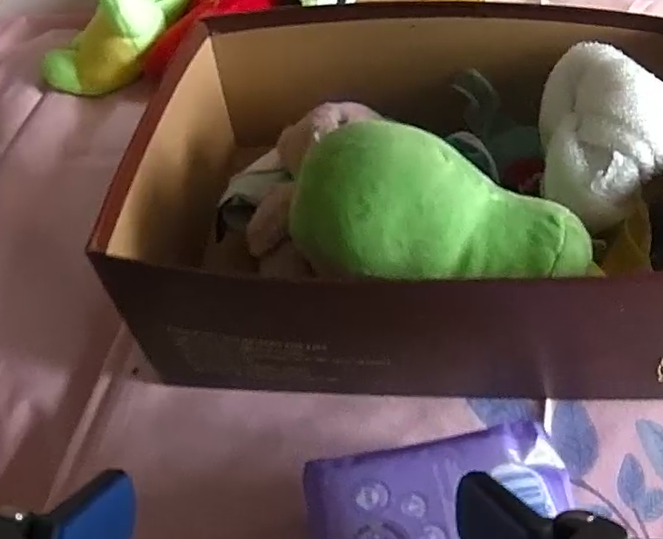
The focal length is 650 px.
the spot at pixel (x=378, y=481) z distance from camera: 9.1 in.
the spot at pixel (x=446, y=329)-to-spot at pixel (x=339, y=398) depth gap: 2.7 in.
lens-to-spot at pixel (x=418, y=93) distance: 16.4 in.
the spot at pixel (x=581, y=487)/the spot at pixel (x=124, y=80) closer to camera: The spot at pixel (x=581, y=487).
sensor-to-spot at pixel (x=143, y=420) distance: 13.0 in.
the spot at pixel (x=446, y=329) → the spot at pixel (x=124, y=80) length: 16.7 in.
